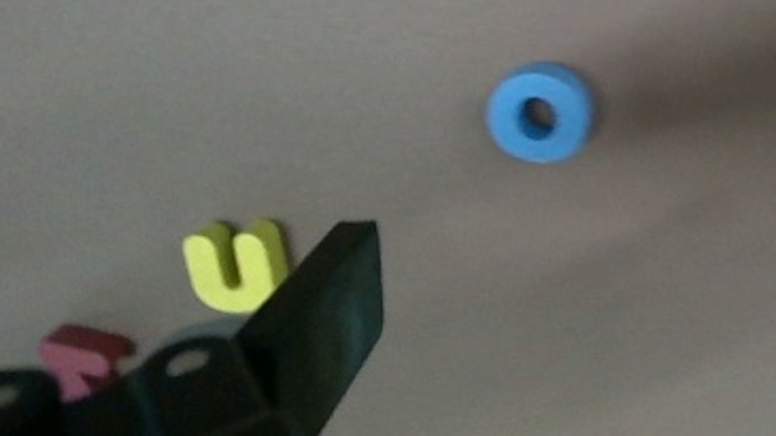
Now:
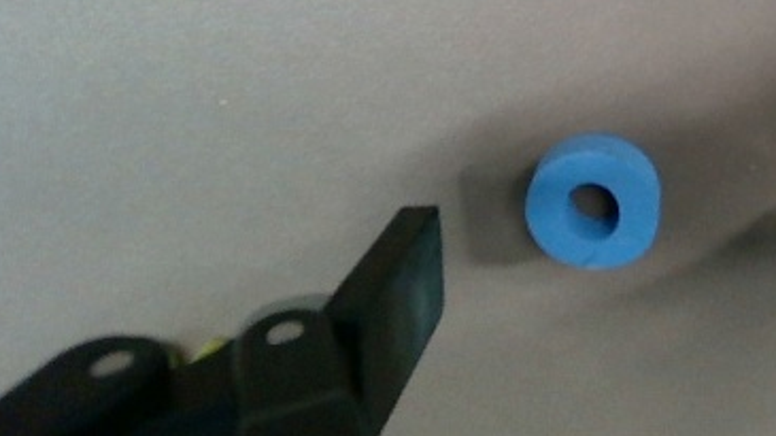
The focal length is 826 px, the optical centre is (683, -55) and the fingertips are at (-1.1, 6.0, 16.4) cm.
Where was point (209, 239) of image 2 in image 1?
[255, 142]
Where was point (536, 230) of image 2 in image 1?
[495, 132]
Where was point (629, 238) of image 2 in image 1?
[565, 138]
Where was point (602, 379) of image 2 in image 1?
[546, 247]
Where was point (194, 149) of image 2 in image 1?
[244, 74]
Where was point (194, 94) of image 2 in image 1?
[245, 33]
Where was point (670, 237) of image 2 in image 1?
[597, 135]
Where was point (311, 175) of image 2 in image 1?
[330, 93]
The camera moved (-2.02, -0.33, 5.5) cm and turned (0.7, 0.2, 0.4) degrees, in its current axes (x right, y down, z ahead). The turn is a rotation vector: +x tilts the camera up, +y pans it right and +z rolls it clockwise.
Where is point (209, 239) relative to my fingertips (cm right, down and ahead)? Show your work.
In image 1: (255, 142)
Lens distortion: small
Corrected for the turn = (255, 142) rotated by (-0.7, -0.2, -0.4) degrees = (251, 156)
Shift in y = 156 − 239 = -83 px
Pixels from centre = 156 − (-55) = 211 px
Depth = (focal length × move down − pixels from centre × move ahead) / shift = (826 × (-0.33) − 211 × 5.5) / (-83) = (-272.58 − 1160.5) / (-83) = -1433.08 / (-83) = 17.3 cm
Right of the camera ≈ -10.1 cm
Down from the camera ≈ 6.2 cm
Offset = (right, down, depth) − fingertips = (-10.1, 6.2, 17.3) − (-1.1, 6.0, 16.4) = (-9.0, 0.2, 0.9) cm
Between the fingers? no
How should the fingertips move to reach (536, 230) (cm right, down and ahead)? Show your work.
In image 1: (495, 132)
Lens distortion: small
Corrected for the turn = (495, 132) rotated by (-0.7, -0.2, -0.4) degrees = (493, 144)
Shift in y = 144 − 230 = -86 px
Pixels from centre = 144 − (-55) = 199 px
Depth = (focal length × move down − pixels from centre × move ahead) / shift = (826 × (-0.33) − 199 × 5.5) / (-86) = (-272.58 − 1094.5) / (-86) = -1367.08 / (-86) = 15.9 cm
Right of the camera = (x − centre x) × depth / focal length = (536 − 683) × 15.9 / 826 = -2.8 cm
Down from the camera = (y − centre y) × depth / focal length = (230 − (-55)) × 15.9 / 826 = 5.5 cm
Offset = (right, down, depth) − fingertips = (-2.8, 5.5, 15.9) − (-1.1, 6.0, 16.4) = (-1.7, -0.5, -0.5) cm
Between the fingers? yes
